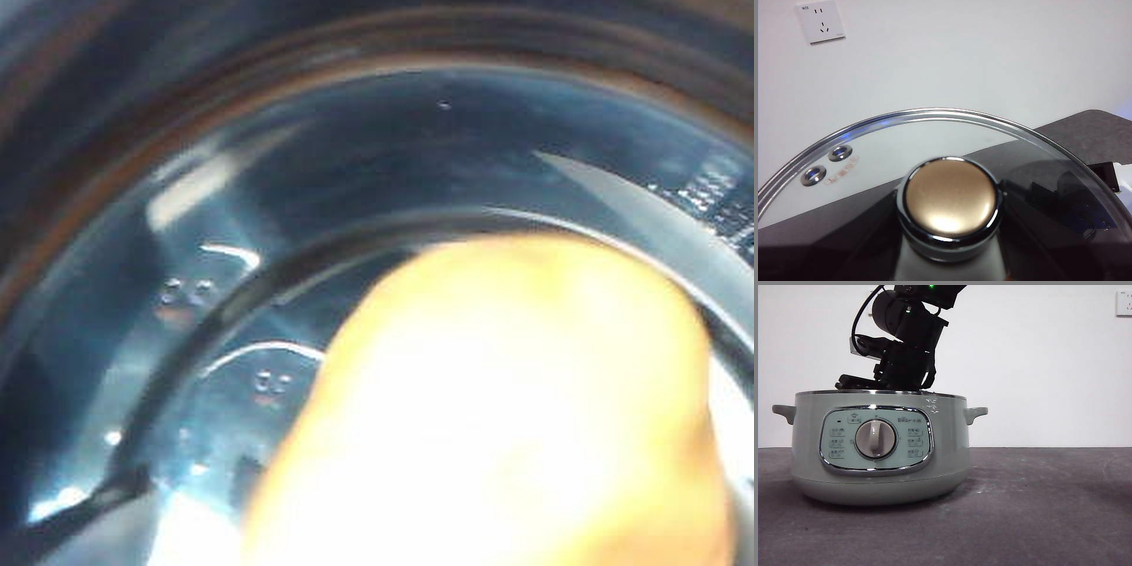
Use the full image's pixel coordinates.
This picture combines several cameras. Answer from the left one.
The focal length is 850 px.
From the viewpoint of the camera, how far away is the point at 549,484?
0.09 m

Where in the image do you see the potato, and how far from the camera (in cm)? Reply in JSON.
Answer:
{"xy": [477, 511], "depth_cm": 8.8}

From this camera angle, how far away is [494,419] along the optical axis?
9.1cm

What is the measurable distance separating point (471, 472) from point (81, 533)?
4.8cm

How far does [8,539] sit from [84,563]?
0.035 feet

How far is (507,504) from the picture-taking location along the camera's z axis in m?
0.09

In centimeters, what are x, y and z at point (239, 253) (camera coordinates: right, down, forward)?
(-2.4, -0.5, 15.3)

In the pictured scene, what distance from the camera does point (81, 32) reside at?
0.391 feet

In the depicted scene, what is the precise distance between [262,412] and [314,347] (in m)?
0.01

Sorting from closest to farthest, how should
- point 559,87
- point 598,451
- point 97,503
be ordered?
1. point 598,451
2. point 97,503
3. point 559,87

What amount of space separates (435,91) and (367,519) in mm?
77

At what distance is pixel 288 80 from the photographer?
0.454 ft

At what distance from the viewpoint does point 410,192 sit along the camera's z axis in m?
0.15

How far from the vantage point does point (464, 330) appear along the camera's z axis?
0.10 metres

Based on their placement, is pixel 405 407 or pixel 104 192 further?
pixel 104 192

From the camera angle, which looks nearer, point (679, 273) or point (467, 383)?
point (467, 383)

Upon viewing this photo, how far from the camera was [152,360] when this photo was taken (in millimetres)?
155

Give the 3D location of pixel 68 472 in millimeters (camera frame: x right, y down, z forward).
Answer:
(-53, 33, 151)
